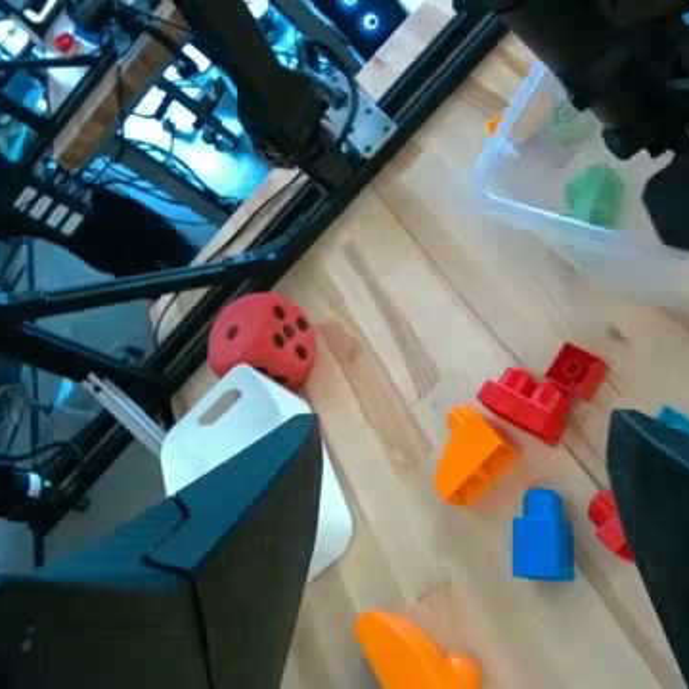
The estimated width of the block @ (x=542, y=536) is 3.8 cm.
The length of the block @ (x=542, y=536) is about 5.9 cm.
